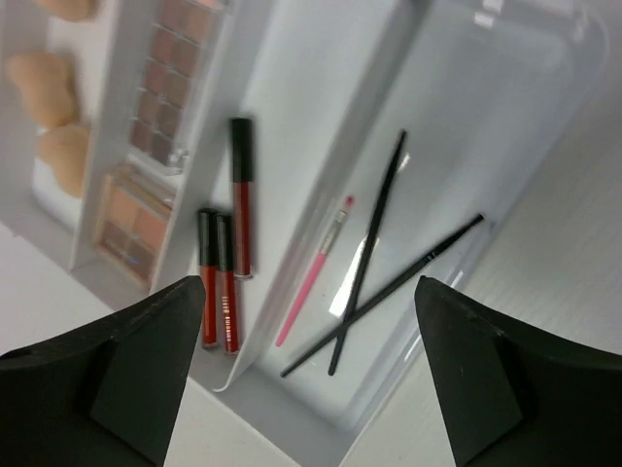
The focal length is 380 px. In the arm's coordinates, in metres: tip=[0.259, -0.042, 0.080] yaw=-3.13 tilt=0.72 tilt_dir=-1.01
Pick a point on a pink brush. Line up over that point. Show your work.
Pink brush: at (328, 240)
Spot straight below the gripper: (367, 235)
Error right in the picture ≈ -0.024 m
Error up in the picture ≈ -0.006 m
Picture right, in the arm's axes = (cos(yaw), sin(yaw)) = (cos(-3.13), sin(-3.13)) = (-1.000, -0.012)
Picture up, in the arm's axes = (-sin(yaw), cos(yaw)) = (0.012, -1.000)
Move = error right * picture right + error up * picture up = -0.024 * (-1.000, -0.012) + (-0.006) * (0.012, -1.000) = (0.024, 0.006) m
New position = tip + move = (0.259, -0.042) + (0.024, 0.006) = (0.283, -0.036) m
Distance to move = sqrt(0.024^2 + 0.006^2) = 0.025 m
Lined up already (within 0.02 m)? 0.025 >= 0.02, so no
